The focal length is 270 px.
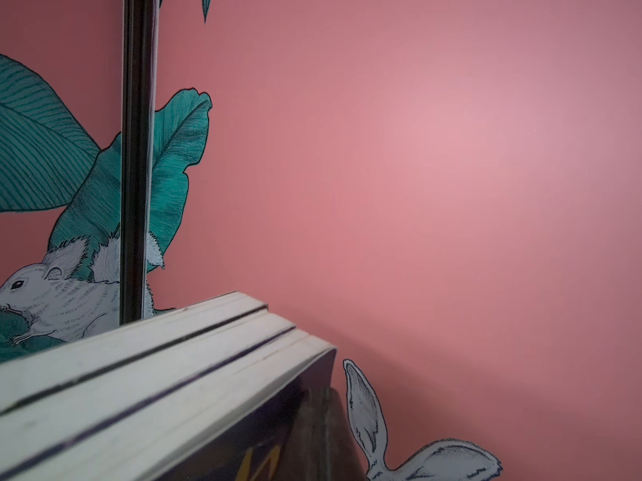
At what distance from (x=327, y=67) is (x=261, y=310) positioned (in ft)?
0.935

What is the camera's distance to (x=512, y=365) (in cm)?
23.5

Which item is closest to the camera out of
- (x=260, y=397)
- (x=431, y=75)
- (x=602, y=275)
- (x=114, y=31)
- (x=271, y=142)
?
(x=260, y=397)

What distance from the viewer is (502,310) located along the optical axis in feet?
0.777

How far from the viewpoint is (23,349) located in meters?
0.426

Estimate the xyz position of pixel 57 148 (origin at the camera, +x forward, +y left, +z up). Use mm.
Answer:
(404, 399, 131)

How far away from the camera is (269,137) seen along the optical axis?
1.162ft

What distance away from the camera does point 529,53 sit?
0.717 feet

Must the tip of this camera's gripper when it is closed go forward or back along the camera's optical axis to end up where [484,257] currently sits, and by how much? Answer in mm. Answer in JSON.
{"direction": "forward", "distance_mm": 149}

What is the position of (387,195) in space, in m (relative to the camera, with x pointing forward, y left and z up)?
(0.281, -0.068, 0.042)

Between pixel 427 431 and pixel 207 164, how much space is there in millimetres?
436

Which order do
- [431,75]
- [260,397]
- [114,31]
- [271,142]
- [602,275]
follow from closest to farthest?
[260,397] → [602,275] → [431,75] → [271,142] → [114,31]

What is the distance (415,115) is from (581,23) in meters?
0.119

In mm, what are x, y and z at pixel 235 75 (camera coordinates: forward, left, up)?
(376, 118, 212)

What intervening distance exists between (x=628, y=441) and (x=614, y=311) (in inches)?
3.62

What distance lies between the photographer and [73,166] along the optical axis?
0.424 m

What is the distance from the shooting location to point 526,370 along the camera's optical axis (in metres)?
0.231

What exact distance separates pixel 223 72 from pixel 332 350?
1.357 ft

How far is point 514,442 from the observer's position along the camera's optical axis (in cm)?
23.7

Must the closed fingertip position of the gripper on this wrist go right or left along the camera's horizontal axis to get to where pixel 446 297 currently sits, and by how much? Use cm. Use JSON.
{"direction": "right", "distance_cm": 12.3}

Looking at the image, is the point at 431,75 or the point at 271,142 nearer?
the point at 431,75

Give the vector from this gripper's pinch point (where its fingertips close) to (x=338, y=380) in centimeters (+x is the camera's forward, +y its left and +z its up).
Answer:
(23.2, -2.4, -10.6)

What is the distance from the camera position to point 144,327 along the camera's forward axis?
3.40 inches

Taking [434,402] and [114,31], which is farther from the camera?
[114,31]

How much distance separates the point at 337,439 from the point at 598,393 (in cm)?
26.1

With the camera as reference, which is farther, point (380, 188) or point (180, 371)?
point (380, 188)

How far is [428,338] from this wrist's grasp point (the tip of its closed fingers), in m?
0.212
